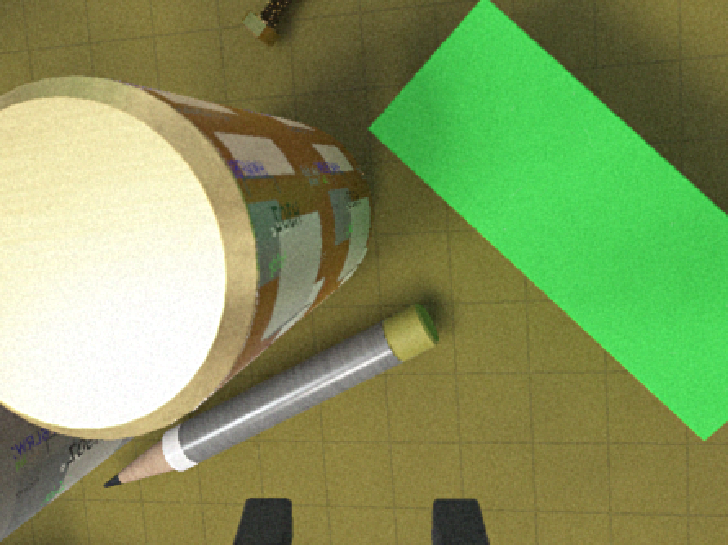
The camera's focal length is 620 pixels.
How much do the fingers need to go left or right to get in line with the marker at (288, 394)? Tell me briefly.
Should be 1.1 in to the left.
How much do the fingers need to go left or right to get in line with the block at (601, 221)? Tell me briefly.
Should be 2.4 in to the right.
How much do the fingers need to go left or right to get in line with the can at (131, 247)? Tell me briefly.
Should be 1.5 in to the left.
How far in the gripper's pointing direction does the marker at (288, 394) lie beyond the fingertips? Tell me briefly.
4.4 in from the fingertips.
